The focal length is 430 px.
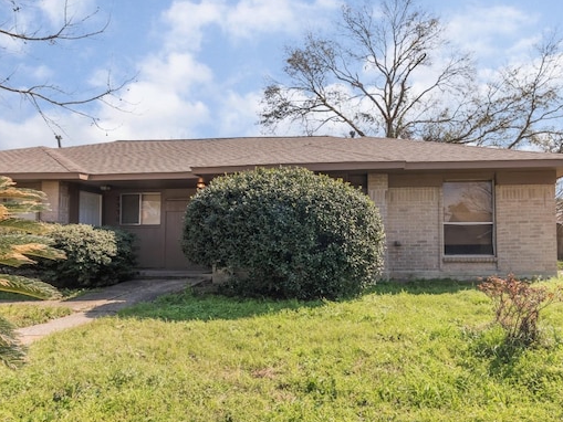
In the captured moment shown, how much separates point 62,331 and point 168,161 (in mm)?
7205

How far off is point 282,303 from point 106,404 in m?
3.64

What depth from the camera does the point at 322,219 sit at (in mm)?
7087

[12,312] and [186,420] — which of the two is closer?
[186,420]

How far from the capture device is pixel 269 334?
510 cm

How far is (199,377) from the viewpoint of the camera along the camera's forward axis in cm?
391

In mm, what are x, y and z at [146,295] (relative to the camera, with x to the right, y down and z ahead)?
(-2585, 1631, 8450)

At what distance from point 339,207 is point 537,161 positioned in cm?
471

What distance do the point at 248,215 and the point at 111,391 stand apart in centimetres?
396

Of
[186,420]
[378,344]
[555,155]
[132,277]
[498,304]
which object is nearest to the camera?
[186,420]

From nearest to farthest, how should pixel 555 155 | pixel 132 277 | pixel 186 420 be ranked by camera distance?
pixel 186 420 < pixel 555 155 < pixel 132 277

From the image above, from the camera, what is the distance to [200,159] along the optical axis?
477 inches

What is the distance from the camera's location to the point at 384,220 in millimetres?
9465

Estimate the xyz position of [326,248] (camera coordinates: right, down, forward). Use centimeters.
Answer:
(76, 62, 715)

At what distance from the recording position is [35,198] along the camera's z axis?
4.18 metres

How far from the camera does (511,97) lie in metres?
21.3

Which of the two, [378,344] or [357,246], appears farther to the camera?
[357,246]

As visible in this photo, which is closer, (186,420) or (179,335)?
(186,420)

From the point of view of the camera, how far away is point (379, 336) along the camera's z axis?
4838 millimetres

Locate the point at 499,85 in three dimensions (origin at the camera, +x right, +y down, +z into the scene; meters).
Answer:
(11.32, -6.52, 21.66)

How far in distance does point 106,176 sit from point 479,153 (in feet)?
29.8

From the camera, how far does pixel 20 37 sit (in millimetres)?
4143

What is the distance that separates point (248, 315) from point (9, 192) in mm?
3476
